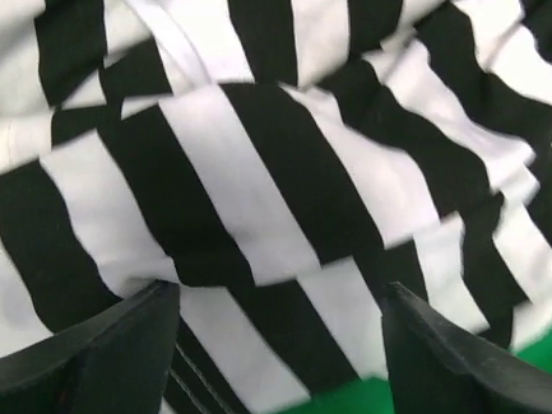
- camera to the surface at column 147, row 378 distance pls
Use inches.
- Around 4.7 inches
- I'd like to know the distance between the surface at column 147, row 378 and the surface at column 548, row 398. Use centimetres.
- Around 8.9 centimetres
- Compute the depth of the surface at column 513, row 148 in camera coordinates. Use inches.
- Around 6.2 inches
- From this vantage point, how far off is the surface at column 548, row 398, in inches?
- Around 2.6 inches
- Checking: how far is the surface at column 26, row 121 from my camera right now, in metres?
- Around 0.150 metres
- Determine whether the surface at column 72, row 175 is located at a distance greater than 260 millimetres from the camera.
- No
